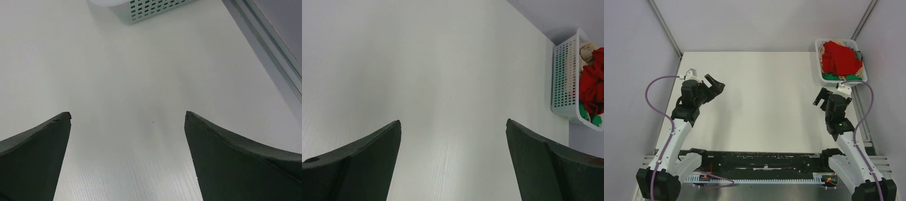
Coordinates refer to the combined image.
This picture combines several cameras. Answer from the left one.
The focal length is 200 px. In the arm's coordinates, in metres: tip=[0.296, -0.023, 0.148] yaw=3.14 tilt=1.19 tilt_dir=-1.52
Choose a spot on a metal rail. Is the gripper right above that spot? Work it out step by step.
Metal rail: at (281, 61)
Going straight down, the gripper lands at: (141, 134)
Gap right in the picture ≈ 0.213 m
Gap up in the picture ≈ 0.102 m
Picture right, in the arm's axes = (cos(yaw), sin(yaw)) = (cos(3.14), sin(3.14)) = (-1.000, 0.002)
Picture up, in the arm's axes = (-sin(yaw), cos(yaw)) = (-0.002, -1.000)
Move = gap right × picture right + gap up × picture up = 0.213 × (-1.000, 0.002) + 0.102 × (-0.002, -1.000) = (-0.213, -0.102) m
Goal = tip + move = (0.296, -0.023) + (-0.213, -0.102) = (0.083, -0.125) m
Distance to move = √((-0.213)² + (-0.102)²) = 0.236 m
Lined up (within 0.02 m)? 0.236 ≥ 0.02, so no
